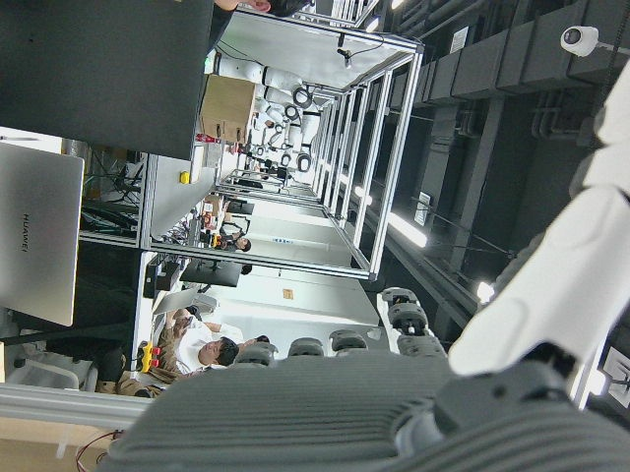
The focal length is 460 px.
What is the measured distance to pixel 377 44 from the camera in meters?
2.17

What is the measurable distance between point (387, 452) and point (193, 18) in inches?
26.65

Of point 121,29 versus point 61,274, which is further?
point 61,274

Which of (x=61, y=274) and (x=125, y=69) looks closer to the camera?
(x=125, y=69)

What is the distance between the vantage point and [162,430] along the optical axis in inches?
4.06

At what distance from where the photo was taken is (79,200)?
2.616 feet

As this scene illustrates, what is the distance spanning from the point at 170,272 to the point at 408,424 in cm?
244.1

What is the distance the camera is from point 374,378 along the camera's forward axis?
0.383 feet

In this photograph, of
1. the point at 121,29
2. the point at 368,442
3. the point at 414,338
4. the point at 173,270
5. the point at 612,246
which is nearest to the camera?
the point at 368,442

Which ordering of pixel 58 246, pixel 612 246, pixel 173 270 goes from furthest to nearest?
pixel 173 270
pixel 58 246
pixel 612 246

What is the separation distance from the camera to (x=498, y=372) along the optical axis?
0.11 meters

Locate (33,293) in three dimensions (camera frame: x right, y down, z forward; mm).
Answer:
(-535, 103, 861)

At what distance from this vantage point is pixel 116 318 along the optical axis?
95.72 inches

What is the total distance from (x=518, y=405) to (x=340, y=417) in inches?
1.53

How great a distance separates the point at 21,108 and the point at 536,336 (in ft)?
2.54

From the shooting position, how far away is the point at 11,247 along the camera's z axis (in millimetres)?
850

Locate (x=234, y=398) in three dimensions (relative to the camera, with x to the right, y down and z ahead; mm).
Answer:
(-20, 39, 110)

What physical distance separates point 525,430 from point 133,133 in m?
0.68

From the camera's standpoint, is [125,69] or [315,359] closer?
[315,359]

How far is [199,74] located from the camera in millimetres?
657

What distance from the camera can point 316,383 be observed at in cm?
11.4

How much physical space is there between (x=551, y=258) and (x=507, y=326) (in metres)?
0.03

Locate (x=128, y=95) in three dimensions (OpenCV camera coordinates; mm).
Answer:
(-271, -207, 658)
